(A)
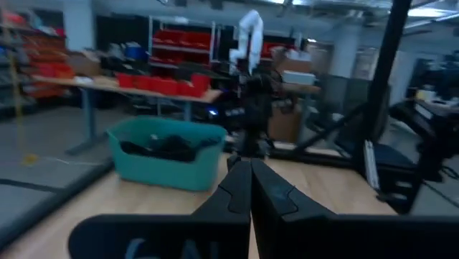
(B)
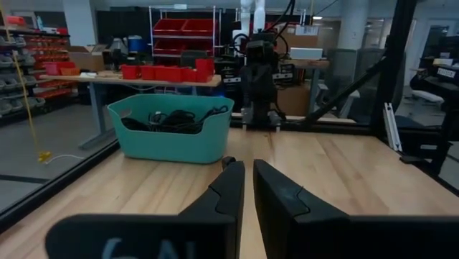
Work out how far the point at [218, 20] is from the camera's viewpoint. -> 11.5 ft, roughly.
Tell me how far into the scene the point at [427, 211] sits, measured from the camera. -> Maybe 1.3 ft.
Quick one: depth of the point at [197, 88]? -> About 7.2 ft.
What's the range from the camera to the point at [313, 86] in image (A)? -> 7.1 ft.
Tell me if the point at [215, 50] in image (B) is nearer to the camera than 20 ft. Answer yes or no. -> yes
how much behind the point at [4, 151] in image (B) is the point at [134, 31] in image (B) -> Depth difference is 5.6 ft.
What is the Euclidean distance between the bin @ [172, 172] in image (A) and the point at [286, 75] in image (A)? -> Just about 6.2 ft.
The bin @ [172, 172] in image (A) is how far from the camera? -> About 1.7 ft.
